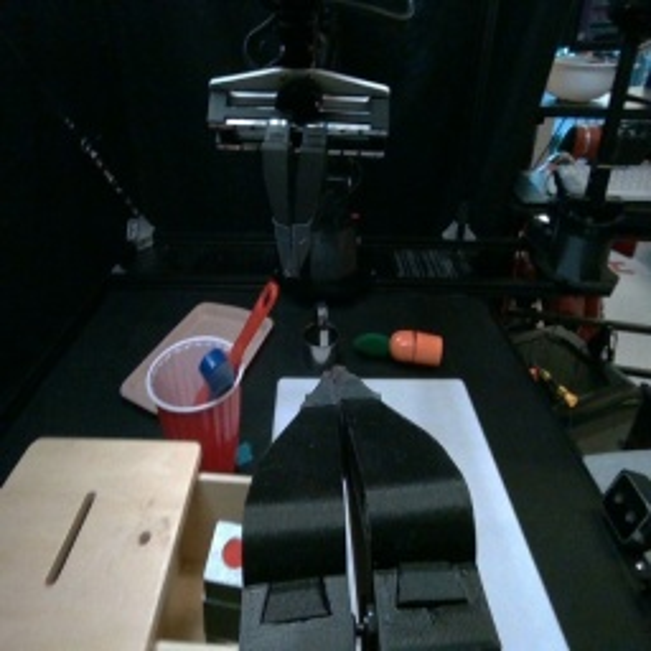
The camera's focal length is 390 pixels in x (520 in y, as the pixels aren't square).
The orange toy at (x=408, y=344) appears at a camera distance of 56 centimeters.
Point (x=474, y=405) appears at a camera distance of 51 centimeters.
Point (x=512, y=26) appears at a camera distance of 74 centimeters.
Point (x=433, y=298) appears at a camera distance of 71 centimeters.
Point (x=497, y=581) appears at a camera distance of 35 centimeters.
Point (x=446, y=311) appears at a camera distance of 68 centimeters.
